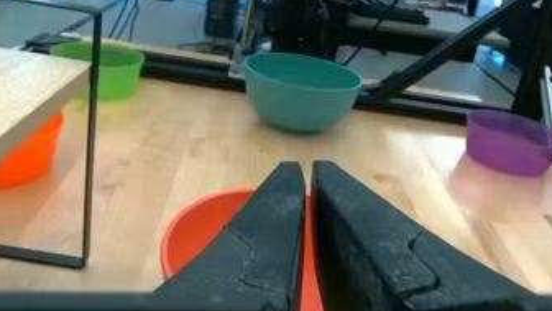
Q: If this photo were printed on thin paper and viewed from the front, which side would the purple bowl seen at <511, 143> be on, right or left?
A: right
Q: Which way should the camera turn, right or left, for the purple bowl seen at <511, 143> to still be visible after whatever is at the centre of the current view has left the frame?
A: right
